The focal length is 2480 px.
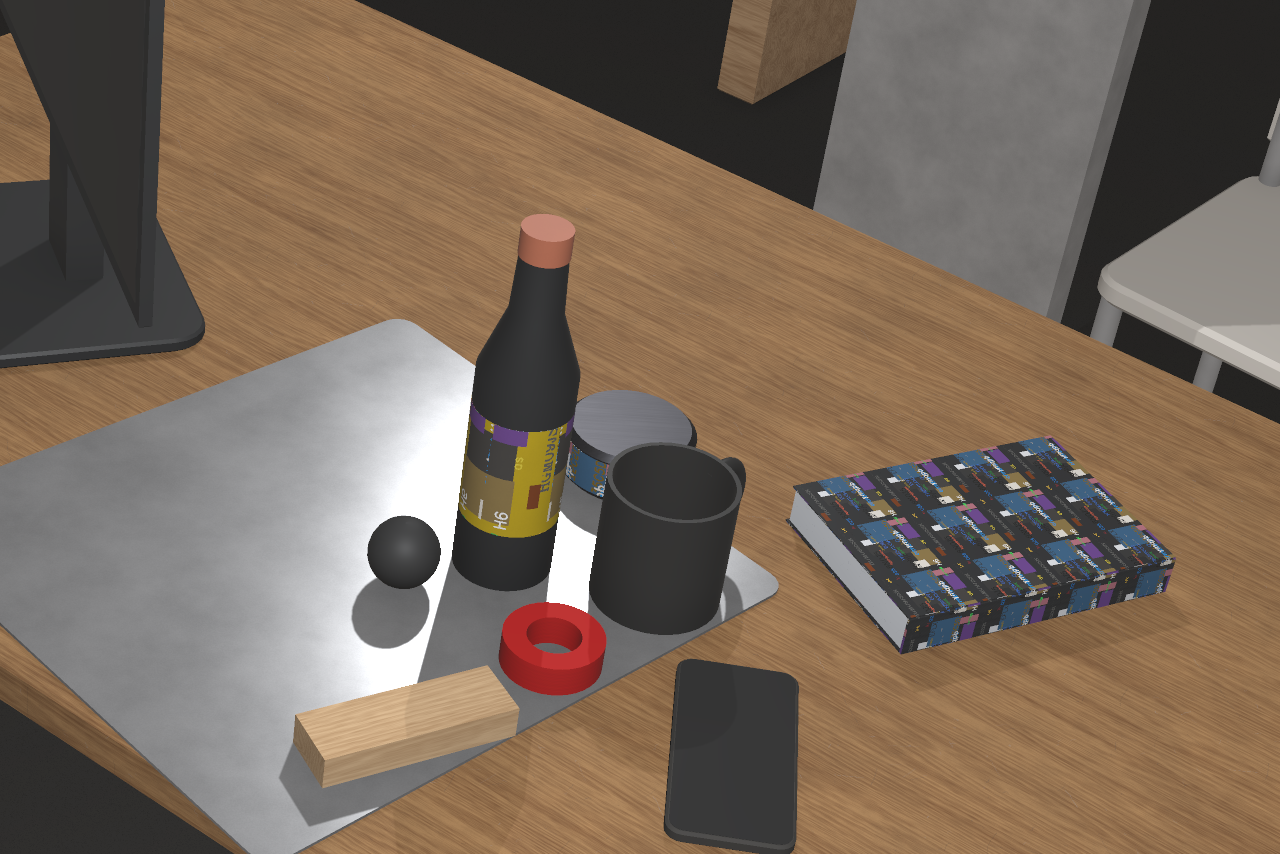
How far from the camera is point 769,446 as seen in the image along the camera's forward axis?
163.5 centimetres

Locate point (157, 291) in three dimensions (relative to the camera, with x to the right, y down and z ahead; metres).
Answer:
(-0.323, -0.091, 1.665)

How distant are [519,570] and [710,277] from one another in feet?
1.356

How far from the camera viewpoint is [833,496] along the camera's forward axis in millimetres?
1550

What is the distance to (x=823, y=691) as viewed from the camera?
1.435m

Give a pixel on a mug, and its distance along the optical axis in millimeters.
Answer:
(659, 553), 1419 millimeters

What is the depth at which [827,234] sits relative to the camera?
1882mm

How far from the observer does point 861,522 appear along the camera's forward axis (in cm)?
153.1

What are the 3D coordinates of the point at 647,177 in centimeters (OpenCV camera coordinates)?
(0.6, -19.2, 191.5)

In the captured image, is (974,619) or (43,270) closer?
(974,619)

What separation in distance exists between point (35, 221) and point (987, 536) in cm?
69.0

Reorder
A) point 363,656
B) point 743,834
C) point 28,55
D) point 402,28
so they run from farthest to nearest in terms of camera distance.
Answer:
point 402,28 > point 28,55 > point 363,656 > point 743,834

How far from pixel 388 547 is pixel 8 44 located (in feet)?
2.379

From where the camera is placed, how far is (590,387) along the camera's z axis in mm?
1662

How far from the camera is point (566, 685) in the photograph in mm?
1392

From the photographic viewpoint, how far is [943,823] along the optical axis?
4.450ft

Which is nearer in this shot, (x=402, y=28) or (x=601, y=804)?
(x=601, y=804)

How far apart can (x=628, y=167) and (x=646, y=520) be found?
0.573 meters
